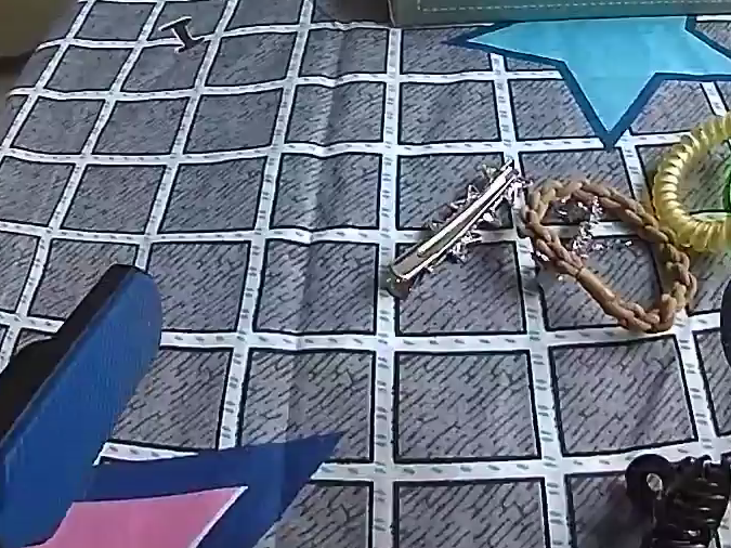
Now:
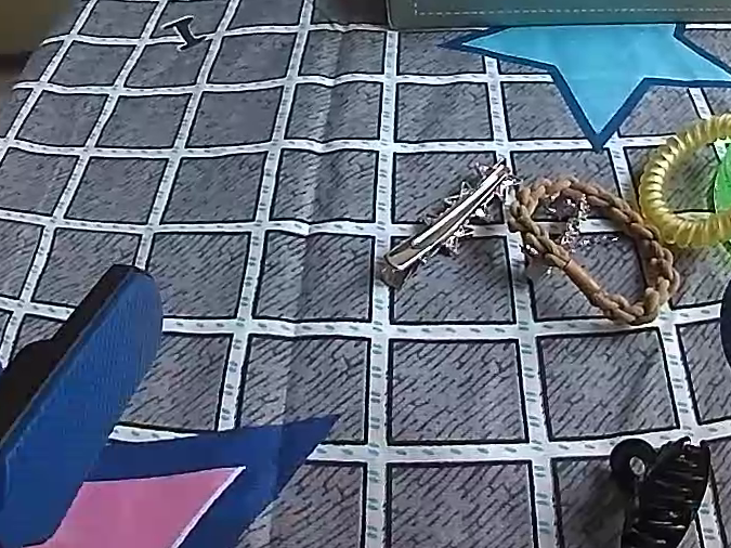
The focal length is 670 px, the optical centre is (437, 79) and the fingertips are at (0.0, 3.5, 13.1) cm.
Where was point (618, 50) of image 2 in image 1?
[629, 44]
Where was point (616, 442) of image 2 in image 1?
[632, 457]
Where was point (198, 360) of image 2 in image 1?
[198, 375]
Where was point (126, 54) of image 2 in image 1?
[123, 58]
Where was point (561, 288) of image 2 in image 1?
[573, 296]
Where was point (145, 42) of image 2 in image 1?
[142, 45]
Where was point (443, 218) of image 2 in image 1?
[450, 223]
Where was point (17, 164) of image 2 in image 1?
[13, 173]
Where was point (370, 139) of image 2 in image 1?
[373, 141]
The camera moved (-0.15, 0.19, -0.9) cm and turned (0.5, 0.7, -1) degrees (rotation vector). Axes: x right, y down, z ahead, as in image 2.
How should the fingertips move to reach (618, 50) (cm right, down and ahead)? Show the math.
In image 1: (629, 44)
Lens distortion: small
With the camera's turn undone = (629, 44) rotated by (-0.5, -0.7, 1) degrees = (621, 53)
Shift in x = 621 - 618 = 3 px, too small to triangulate
Estimated depth ≈ 29.7 cm
Right of the camera ≈ 8.3 cm
Down from the camera ≈ -1.3 cm
From the fingertips = (right, down, depth) - fingertips = (8.3, -1.3, 29.7) - (0.0, 3.5, 13.1) = (8.3, -4.8, 16.6) cm
Between the fingers? no
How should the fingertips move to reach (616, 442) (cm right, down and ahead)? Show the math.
In image 1: (632, 457)
Lens distortion: too large to triangulate
Estimated depth ≈ 15.9 cm
Right of the camera ≈ 4.9 cm
Down from the camera ≈ 9.9 cm
From the fingertips = (right, down, depth) - fingertips = (4.9, 9.9, 15.9) - (0.0, 3.5, 13.1) = (4.9, 6.4, 2.8) cm
Between the fingers? no
